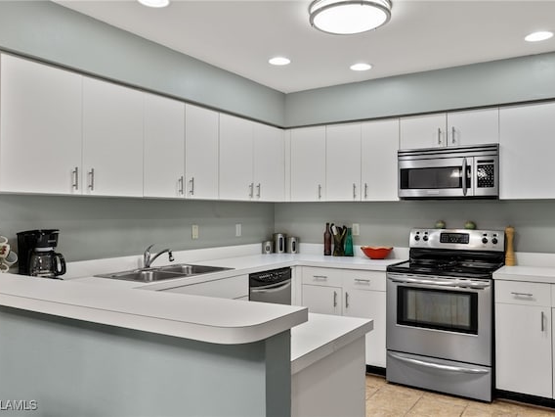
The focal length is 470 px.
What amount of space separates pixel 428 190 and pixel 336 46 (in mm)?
1357

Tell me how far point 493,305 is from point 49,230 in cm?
291

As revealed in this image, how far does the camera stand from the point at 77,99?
2713 millimetres

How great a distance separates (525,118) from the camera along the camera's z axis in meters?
3.45

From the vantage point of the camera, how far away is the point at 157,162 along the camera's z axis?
126 inches

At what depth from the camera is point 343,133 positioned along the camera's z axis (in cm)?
426

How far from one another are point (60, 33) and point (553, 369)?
3.65 metres

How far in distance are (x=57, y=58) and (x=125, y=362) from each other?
1892 millimetres

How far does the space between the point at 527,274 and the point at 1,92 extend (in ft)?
11.0

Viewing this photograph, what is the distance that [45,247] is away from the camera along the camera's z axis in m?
2.64

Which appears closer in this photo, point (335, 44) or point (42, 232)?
point (42, 232)

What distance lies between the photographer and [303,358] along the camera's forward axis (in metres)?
1.34

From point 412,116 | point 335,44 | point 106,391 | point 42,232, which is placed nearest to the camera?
point 106,391

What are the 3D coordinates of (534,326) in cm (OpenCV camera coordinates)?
(172, 79, 314)

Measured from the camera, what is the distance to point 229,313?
48.3 inches

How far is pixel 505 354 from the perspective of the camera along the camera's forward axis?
3249mm

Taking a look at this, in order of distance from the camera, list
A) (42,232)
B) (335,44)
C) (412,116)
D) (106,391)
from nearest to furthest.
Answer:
(106,391) → (42,232) → (335,44) → (412,116)

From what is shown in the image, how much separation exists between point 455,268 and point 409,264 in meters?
0.38

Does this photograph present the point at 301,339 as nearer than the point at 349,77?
Yes

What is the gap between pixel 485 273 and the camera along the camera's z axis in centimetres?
332

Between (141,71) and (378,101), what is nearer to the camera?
(141,71)

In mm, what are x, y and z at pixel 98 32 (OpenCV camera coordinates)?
(-1063, -1040, 2820)

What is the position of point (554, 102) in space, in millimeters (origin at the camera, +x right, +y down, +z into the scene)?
(1976, -756, 3356)
